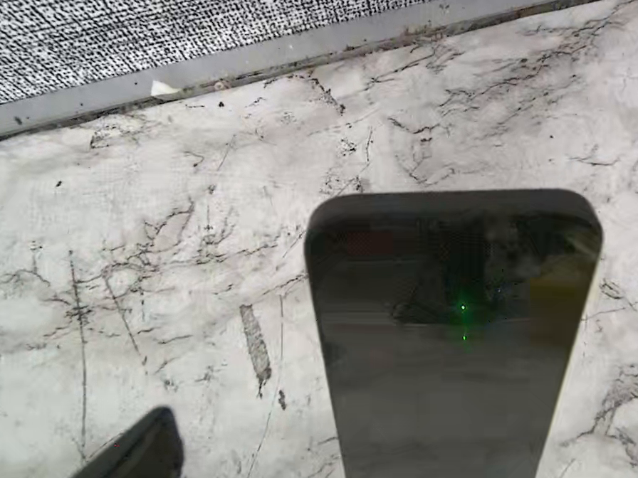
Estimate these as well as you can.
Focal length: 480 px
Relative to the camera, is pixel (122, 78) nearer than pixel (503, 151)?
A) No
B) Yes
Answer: A)
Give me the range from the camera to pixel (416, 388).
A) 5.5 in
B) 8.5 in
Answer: A)
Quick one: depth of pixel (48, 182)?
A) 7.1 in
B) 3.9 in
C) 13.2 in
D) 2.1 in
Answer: C)
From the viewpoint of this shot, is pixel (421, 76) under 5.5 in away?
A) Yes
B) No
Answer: B)
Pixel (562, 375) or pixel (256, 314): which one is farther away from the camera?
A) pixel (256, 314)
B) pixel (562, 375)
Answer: A)
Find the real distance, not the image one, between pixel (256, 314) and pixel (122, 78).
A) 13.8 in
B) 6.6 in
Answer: B)
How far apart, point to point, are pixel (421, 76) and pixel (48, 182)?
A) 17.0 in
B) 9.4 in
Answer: B)
